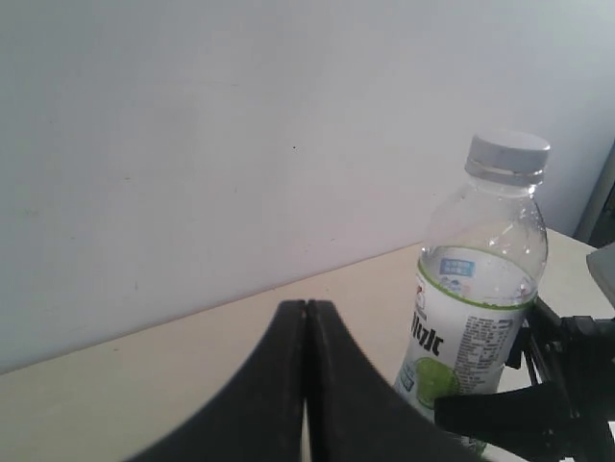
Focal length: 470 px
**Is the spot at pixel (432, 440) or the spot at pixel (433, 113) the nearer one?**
spot at pixel (432, 440)

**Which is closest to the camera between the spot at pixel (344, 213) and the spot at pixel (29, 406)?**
spot at pixel (29, 406)

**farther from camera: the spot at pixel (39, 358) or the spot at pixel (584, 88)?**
spot at pixel (584, 88)

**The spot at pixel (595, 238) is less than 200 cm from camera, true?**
yes

